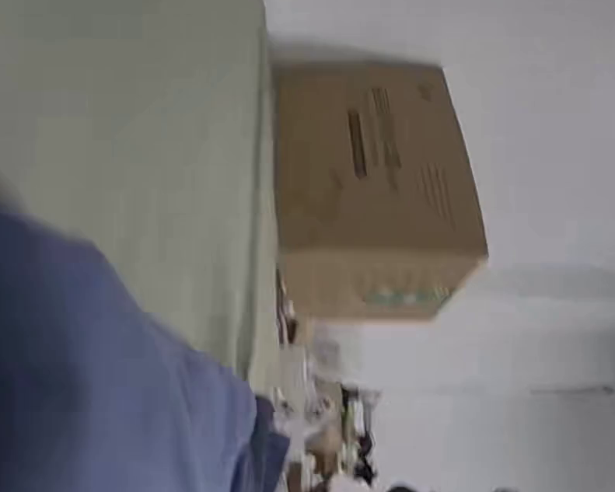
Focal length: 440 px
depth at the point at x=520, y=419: 296 cm
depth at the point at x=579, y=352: 296 cm
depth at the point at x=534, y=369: 297 cm
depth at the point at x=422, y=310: 137 cm
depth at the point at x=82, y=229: 15 cm
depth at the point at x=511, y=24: 109 cm
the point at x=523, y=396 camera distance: 305 cm
